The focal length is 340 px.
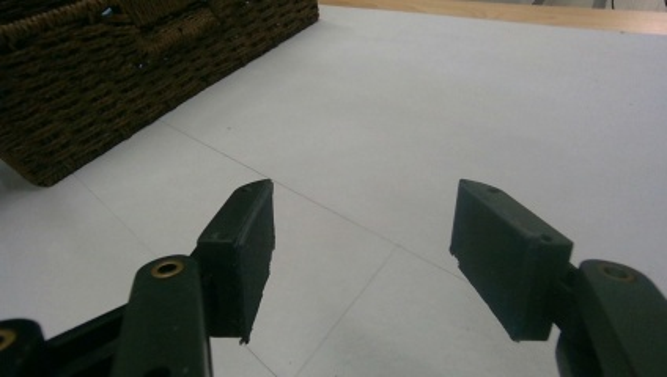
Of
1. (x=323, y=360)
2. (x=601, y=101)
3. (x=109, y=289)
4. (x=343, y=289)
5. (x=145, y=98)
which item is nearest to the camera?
(x=323, y=360)

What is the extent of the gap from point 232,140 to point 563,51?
0.305 m

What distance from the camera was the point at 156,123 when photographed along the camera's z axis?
1.131 ft

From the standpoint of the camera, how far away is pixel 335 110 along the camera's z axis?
30.2cm

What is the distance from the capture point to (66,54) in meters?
0.274

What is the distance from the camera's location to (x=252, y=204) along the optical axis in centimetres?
8.6

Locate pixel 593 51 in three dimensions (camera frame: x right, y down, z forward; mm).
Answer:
(226, -119, 293)

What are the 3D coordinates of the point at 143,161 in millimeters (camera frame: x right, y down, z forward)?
(-168, -24, 302)

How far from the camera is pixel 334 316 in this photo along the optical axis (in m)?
0.174

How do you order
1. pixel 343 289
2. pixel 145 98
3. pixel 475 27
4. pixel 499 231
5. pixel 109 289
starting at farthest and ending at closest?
1. pixel 475 27
2. pixel 145 98
3. pixel 109 289
4. pixel 343 289
5. pixel 499 231

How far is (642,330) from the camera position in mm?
52

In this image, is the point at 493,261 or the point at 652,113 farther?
the point at 652,113

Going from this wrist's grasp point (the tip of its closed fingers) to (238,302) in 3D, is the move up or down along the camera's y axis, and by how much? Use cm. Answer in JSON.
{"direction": "down", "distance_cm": 1.8}

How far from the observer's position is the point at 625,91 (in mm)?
249

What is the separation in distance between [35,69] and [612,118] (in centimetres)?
42.7

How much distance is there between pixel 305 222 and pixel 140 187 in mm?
152

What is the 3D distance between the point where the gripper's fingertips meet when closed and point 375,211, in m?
0.106

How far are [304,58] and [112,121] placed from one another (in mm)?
205

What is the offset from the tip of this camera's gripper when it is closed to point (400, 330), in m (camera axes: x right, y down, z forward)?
(0.023, 0.062, 0.051)

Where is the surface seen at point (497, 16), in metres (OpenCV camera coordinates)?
(0.201, -0.210, 0.414)

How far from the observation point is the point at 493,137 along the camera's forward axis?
243 mm

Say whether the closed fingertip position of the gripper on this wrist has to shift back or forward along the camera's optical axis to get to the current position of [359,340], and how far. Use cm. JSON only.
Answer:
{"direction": "forward", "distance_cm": 5.1}

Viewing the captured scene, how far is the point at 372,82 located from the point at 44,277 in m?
0.297

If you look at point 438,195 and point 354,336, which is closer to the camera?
point 354,336

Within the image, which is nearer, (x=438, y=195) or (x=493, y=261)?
(x=493, y=261)

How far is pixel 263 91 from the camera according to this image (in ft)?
1.145

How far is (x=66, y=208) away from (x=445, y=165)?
0.976 ft
